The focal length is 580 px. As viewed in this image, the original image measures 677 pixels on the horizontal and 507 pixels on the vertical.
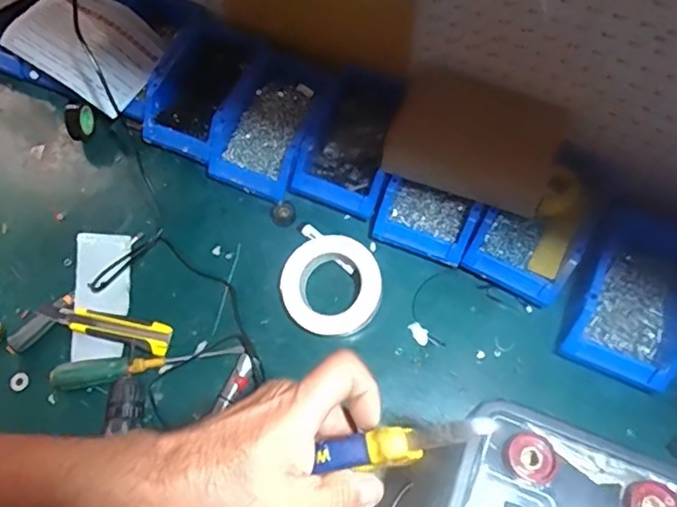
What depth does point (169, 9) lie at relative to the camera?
2.873ft

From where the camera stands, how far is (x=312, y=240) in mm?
716

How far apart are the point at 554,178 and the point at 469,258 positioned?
0.133 meters

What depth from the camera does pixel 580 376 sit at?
0.690 metres

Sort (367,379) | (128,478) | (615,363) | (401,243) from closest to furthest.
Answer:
(128,478)
(367,379)
(615,363)
(401,243)

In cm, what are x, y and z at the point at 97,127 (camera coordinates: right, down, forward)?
(-35.5, -18.6, 83.0)

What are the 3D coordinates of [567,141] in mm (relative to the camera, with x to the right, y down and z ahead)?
(268, -132, 695)

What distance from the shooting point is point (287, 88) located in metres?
0.804

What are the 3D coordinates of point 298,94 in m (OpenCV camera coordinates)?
(-0.057, -0.222, 0.800)

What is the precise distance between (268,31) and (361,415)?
60.4 cm

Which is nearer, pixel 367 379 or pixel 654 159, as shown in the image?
pixel 367 379

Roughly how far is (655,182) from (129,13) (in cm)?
75.3

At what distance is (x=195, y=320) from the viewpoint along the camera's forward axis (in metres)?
0.719

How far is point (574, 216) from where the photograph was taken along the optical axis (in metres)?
0.705

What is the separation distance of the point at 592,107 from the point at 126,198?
600mm

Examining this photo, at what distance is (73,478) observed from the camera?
0.968 ft

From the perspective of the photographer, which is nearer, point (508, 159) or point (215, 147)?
point (508, 159)

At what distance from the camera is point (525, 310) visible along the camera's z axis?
71.8 centimetres

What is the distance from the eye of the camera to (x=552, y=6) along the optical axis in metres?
0.582

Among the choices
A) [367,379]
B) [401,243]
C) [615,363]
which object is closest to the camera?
[367,379]

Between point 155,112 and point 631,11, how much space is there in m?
0.575

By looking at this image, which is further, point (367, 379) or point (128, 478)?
point (367, 379)

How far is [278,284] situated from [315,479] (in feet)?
1.353
